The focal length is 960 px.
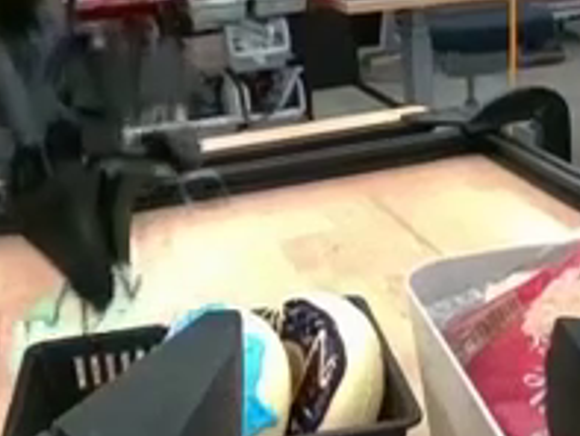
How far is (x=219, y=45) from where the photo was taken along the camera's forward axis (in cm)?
228.6

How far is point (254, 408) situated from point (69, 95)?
0.699ft

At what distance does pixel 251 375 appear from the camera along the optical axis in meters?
0.354

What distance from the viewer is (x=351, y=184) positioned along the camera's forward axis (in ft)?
2.452

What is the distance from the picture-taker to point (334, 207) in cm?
70.1

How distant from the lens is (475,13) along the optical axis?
2.688 m

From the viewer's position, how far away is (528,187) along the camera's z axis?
2.298ft

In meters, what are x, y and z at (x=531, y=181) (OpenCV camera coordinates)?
(0.179, -0.028, 0.707)

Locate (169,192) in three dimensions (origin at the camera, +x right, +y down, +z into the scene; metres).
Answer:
(-0.093, -0.020, 0.740)

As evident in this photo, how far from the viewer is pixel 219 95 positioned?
2332 millimetres

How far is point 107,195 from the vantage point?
504 millimetres

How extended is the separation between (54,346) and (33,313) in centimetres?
17.1

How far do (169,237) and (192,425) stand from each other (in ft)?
1.974

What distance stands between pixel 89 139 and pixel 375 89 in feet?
9.746

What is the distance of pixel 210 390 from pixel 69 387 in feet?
1.138

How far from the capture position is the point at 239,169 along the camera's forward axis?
0.757 metres

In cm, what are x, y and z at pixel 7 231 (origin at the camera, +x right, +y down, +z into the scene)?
(-21.1, 0.9, 71.6)

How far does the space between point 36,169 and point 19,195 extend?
0.022 m
